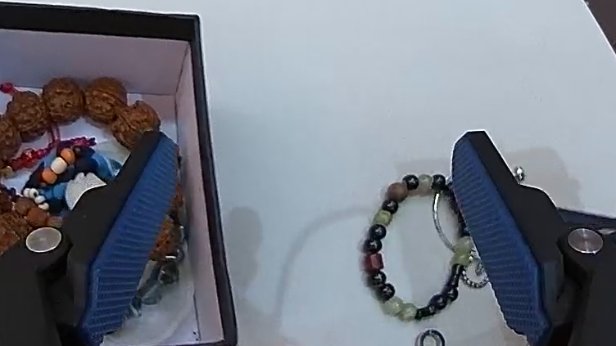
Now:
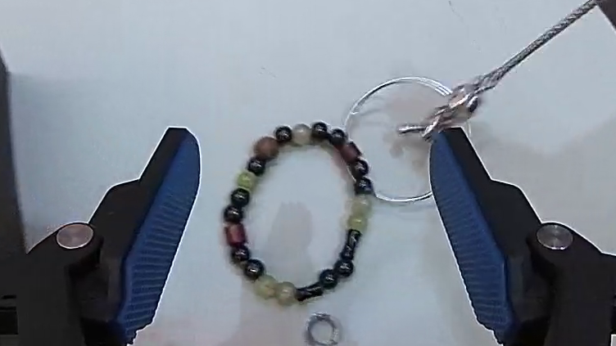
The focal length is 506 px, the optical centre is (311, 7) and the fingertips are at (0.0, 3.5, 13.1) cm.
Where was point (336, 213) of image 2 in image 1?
[447, 250]
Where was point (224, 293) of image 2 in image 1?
[361, 310]
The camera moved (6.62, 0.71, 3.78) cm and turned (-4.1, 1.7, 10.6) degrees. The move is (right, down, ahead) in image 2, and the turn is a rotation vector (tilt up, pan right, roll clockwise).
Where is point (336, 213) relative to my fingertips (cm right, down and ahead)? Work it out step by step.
Match in image 1: (447, 250)
Lens distortion: too large to triangulate
Depth ≈ 18.1 cm
Right of the camera ≈ 0.9 cm
Down from the camera ≈ 7.8 cm
Offset = (right, down, depth) − fingertips = (0.9, 7.8, 18.1) − (0.0, 3.5, 13.1) = (0.9, 4.3, 5.0) cm
Between the fingers? no
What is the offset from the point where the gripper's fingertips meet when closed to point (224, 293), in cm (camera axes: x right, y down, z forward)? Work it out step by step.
Match in image 1: (361, 310)
Lens distortion: too large to triangulate
Depth ≈ 15.3 cm
Right of the camera ≈ -3.0 cm
Down from the camera ≈ 9.9 cm
Offset = (right, down, depth) − fingertips = (-3.0, 9.9, 15.3) − (0.0, 3.5, 13.1) = (-3.0, 6.4, 2.2) cm
Between the fingers? no
